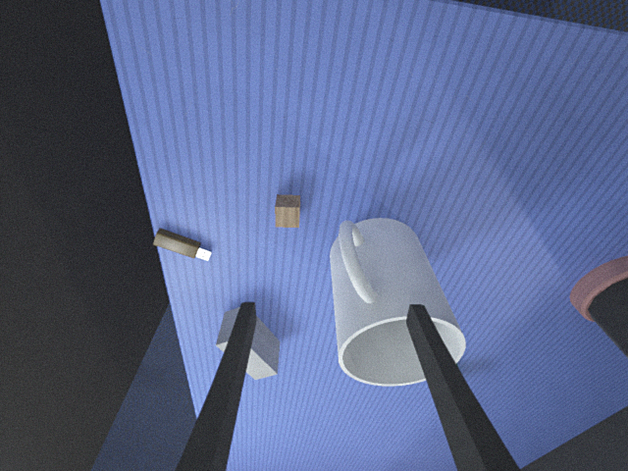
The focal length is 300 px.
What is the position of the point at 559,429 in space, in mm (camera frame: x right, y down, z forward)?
(474, 374, 580)

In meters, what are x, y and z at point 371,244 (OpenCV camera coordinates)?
(0.047, 0.008, 0.248)

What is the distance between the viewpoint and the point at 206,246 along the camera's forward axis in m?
0.293

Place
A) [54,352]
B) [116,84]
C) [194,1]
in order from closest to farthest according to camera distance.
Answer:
[194,1] < [54,352] < [116,84]

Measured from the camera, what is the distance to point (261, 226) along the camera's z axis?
27.9cm

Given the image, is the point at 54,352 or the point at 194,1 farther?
the point at 54,352

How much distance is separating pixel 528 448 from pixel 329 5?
2.876 feet

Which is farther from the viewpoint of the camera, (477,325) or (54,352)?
(54,352)

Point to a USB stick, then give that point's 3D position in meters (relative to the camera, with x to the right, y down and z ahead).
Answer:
(181, 244), at (-0.124, 0.009, 0.280)

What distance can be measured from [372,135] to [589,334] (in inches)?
16.00

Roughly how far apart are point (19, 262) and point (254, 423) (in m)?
0.483

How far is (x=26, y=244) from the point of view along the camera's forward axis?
50.6 cm

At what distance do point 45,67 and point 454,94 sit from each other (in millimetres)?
656

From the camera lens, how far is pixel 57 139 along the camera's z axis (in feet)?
1.806

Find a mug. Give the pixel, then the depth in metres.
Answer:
(390, 300), 0.200 metres

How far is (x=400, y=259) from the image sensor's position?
0.757 feet

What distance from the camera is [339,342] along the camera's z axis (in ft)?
0.706

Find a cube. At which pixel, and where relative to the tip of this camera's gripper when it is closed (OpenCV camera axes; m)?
(287,211), offset (-0.028, -0.050, 0.126)

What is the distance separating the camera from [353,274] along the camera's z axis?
194 mm

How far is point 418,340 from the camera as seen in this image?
108mm

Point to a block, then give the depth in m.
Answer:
(260, 348), 0.341 m
